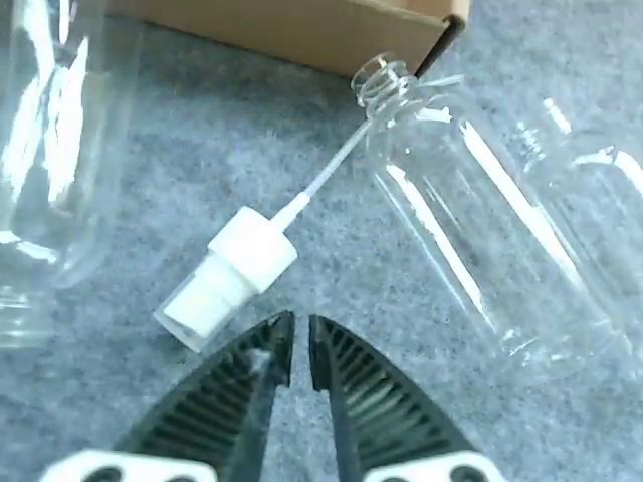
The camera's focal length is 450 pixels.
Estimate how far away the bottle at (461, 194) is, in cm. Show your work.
True size ≈ 13.0 cm
Opposite edges: (371, 60), (578, 368)
Size in the image = sqrt((578 - 371)^2 + (368 - 60)^2) = 371 px
Distance from the camera = focal length * true size / size in the image = 450 * 13.0 / 371 = 15.8 cm
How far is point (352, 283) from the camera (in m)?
0.149
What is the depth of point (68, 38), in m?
0.144
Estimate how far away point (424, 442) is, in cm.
8.0
